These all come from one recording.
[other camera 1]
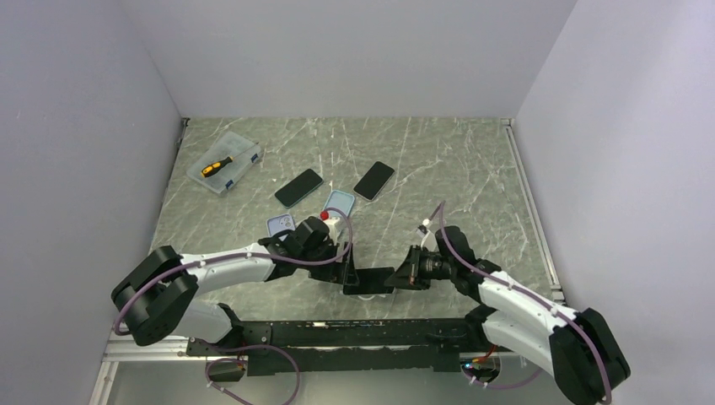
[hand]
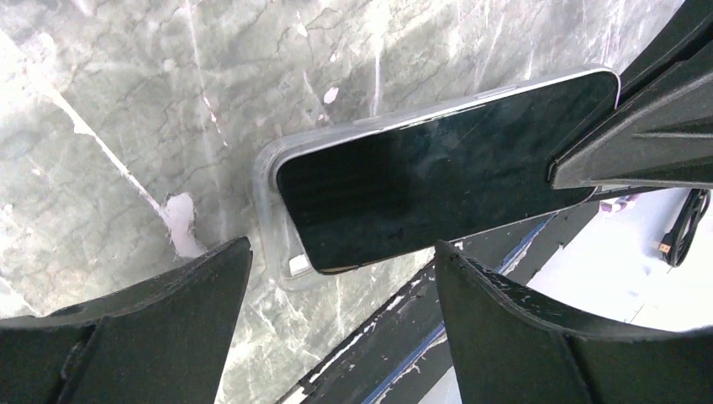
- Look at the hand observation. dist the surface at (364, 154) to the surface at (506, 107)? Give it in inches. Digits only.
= 2.4
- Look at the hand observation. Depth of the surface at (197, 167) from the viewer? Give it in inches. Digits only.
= 5.5
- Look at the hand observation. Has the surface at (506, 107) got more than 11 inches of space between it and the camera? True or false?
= False
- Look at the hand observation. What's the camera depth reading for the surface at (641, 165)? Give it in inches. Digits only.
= 6.3
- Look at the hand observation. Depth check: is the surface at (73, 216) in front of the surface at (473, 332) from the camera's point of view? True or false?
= False
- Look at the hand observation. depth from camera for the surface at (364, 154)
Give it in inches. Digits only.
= 5.8
